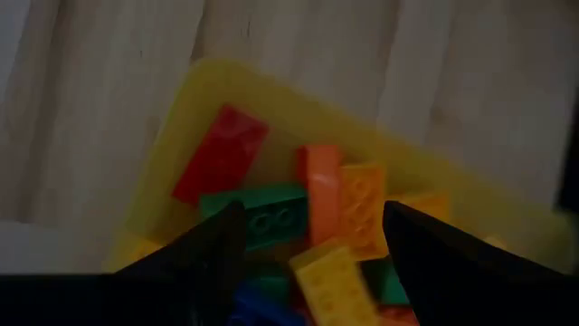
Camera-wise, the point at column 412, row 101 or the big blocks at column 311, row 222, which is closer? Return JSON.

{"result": "big blocks at column 311, row 222"}

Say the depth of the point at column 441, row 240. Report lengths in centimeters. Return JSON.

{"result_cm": 7.4}

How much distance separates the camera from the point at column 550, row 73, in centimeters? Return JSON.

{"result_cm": 26.6}

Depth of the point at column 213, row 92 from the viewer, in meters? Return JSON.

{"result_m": 0.195}

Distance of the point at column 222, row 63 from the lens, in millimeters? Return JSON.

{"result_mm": 196}

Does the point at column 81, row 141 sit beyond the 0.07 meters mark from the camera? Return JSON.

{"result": true}

